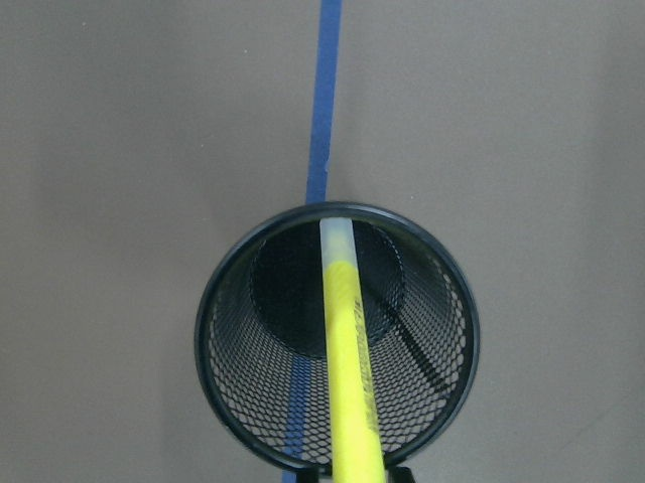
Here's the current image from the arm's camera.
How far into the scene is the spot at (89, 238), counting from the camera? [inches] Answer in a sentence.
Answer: The camera sees the spot at (89, 238) at a depth of 10.1 inches.
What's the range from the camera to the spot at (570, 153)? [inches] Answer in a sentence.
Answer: In this image, the depth of the spot at (570, 153) is roughly 10.3 inches.
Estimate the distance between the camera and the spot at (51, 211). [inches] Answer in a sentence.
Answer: The range from the camera to the spot at (51, 211) is 10.0 inches.
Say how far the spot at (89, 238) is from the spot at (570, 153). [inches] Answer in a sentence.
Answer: The straight-line distance between the spot at (89, 238) and the spot at (570, 153) is 10.7 inches.
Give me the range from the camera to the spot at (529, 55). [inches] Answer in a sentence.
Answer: In camera coordinates, the spot at (529, 55) has a depth of 10.0 inches.
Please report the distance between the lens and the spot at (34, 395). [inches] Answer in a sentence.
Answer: In this image, the depth of the spot at (34, 395) is roughly 10.5 inches.
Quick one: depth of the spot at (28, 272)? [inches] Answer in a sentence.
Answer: The spot at (28, 272) appears at a camera distance of 10.2 inches.
